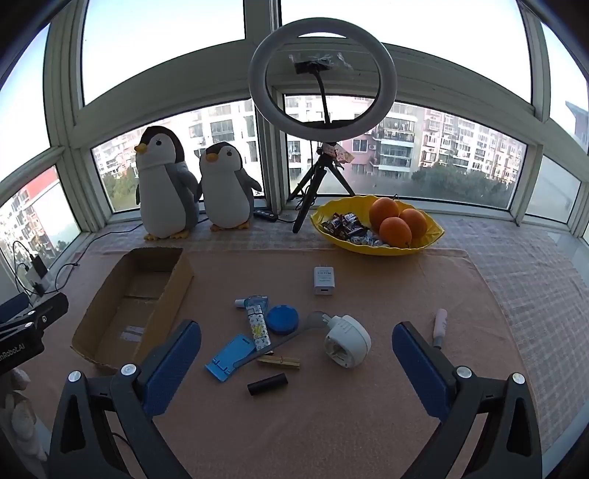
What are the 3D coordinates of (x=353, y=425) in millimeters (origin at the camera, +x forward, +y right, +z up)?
(214, 70, -206)

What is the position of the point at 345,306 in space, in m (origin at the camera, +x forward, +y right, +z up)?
(0.360, 0.081, -0.083)

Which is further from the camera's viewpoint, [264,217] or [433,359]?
[264,217]

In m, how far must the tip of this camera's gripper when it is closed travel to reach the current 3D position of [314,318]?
0.216

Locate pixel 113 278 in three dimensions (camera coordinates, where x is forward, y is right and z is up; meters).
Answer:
(0.355, -0.375, -0.047)

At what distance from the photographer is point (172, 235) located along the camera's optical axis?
1.782 feet

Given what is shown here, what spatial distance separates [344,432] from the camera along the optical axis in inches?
8.22

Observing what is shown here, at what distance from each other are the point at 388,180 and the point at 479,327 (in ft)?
1.488

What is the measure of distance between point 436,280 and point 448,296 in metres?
0.043

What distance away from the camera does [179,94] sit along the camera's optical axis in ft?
1.260

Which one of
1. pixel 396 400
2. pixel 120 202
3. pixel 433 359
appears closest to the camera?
pixel 433 359

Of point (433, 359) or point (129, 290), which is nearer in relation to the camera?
point (433, 359)

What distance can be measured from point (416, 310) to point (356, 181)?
39.4 centimetres

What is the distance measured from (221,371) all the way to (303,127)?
1.443 ft

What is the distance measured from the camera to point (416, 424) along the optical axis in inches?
7.85

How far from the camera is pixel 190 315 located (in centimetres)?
35.4

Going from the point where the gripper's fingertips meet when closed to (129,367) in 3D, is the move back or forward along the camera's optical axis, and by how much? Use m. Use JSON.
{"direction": "back", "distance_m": 0.068}

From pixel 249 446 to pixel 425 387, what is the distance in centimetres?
24.3

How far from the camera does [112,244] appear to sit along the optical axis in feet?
1.808

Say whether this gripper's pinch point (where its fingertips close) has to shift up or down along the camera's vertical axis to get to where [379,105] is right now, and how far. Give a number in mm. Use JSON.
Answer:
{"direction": "up", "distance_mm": 304}

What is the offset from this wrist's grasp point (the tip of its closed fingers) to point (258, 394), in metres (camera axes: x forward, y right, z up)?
(0.126, -0.049, -0.143)

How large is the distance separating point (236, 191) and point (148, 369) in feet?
1.572

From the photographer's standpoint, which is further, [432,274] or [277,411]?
[432,274]

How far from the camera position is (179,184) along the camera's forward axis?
0.493 metres

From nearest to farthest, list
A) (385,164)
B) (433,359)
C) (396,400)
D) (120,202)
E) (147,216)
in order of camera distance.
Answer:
(433,359), (396,400), (147,216), (385,164), (120,202)

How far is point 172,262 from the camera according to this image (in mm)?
420

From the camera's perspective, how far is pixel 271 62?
0.340 meters
